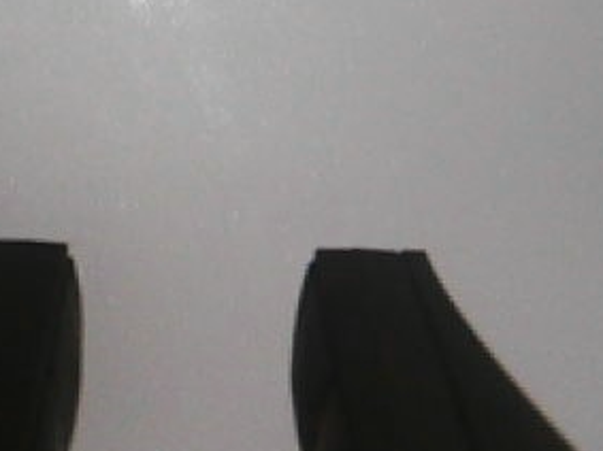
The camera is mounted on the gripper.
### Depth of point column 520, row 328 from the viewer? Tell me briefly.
The depth of point column 520, row 328 is 34.4 centimeters.

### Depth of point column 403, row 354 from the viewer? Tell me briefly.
The depth of point column 403, row 354 is 10.0 centimeters.

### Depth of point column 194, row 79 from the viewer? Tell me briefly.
The depth of point column 194, row 79 is 36.8 centimeters.

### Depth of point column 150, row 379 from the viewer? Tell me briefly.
The depth of point column 150, row 379 is 34.7 centimeters.

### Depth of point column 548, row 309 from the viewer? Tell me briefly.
The depth of point column 548, row 309 is 34.5 centimeters.

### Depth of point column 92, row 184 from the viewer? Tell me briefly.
The depth of point column 92, row 184 is 36.2 centimeters.

